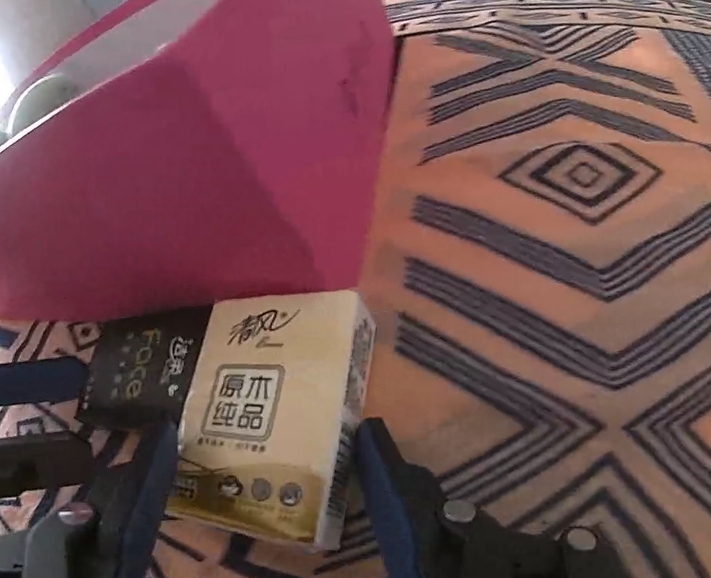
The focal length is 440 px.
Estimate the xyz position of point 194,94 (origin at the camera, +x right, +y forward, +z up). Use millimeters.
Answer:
(-31, 79, 41)

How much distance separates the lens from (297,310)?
132 mm

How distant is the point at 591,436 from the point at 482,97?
0.166 metres

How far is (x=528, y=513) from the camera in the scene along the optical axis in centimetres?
9.9

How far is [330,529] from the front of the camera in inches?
4.01

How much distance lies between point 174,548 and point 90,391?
7.4 cm

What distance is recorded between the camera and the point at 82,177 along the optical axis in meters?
0.103

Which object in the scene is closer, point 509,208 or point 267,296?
point 267,296

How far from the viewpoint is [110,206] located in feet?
0.371

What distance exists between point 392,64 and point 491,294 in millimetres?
176

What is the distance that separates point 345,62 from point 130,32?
24.5 centimetres

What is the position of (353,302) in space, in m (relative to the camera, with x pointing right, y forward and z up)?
(-0.001, 0.127, -0.004)

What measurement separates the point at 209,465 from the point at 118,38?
1.163 feet

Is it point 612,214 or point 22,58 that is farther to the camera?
point 22,58

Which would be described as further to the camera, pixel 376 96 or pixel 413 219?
pixel 376 96

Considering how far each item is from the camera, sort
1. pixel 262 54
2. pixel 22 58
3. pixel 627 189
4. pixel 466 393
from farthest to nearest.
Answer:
pixel 22 58 → pixel 627 189 → pixel 466 393 → pixel 262 54

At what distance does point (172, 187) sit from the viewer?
0.341 ft

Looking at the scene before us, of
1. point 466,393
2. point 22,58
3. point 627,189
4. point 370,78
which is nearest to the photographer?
point 466,393

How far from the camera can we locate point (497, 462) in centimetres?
11.0

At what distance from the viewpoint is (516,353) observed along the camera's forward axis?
0.127 metres

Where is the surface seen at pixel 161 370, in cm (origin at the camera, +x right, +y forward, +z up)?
(-6.5, 13.6, -2.8)

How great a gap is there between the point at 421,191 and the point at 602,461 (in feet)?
0.402

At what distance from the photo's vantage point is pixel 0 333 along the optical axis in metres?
0.232
